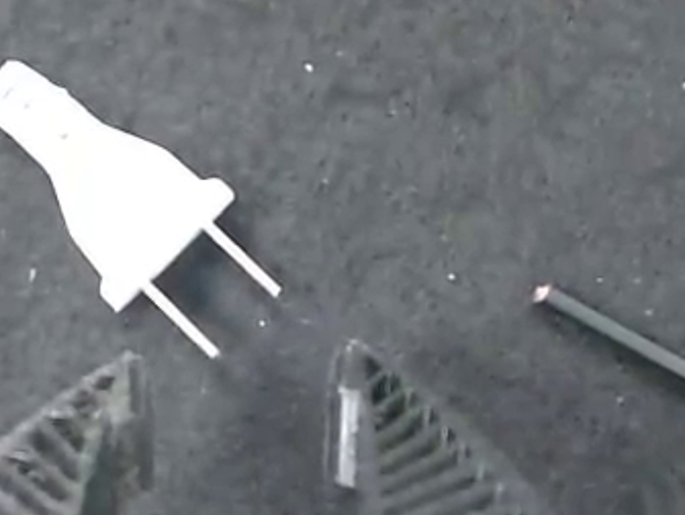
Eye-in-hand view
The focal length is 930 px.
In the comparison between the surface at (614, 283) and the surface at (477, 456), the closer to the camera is the surface at (477, 456).
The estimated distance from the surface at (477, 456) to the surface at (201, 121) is 6.8 cm.
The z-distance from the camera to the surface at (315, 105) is 14.6 cm.
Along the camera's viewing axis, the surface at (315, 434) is 14.2 cm out.
